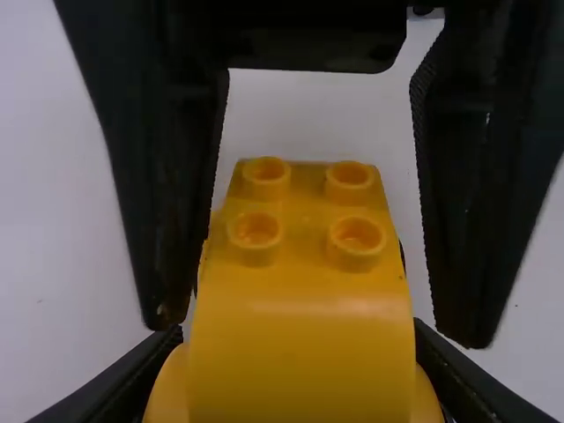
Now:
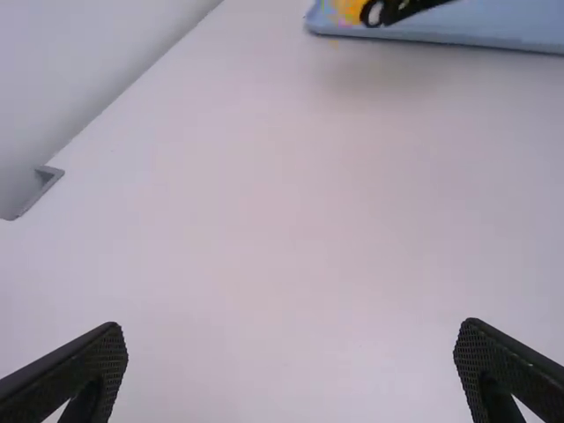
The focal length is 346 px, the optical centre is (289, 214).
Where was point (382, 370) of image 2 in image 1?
out of view
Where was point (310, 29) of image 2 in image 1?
out of view
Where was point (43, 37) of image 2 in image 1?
out of view
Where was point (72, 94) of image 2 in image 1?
out of view
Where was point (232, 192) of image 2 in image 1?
out of view
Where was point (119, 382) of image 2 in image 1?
on the gripper
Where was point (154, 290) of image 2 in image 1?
out of view
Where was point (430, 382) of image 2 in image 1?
out of view
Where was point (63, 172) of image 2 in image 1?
out of view
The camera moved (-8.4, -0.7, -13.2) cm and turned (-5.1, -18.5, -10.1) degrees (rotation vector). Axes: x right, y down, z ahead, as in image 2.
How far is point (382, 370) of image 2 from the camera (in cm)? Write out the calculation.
Match in image 1: out of view, so can't triangulate
Estimated depth ~ 20.4 cm
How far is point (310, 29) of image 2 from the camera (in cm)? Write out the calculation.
Match in image 1: out of view, so can't triangulate
Estimated depth ~ 48.2 cm
